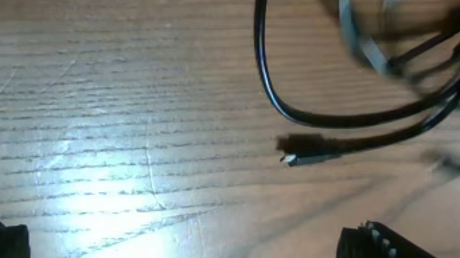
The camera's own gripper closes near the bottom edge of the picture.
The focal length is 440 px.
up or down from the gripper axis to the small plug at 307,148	down
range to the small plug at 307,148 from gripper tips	0.15 metres
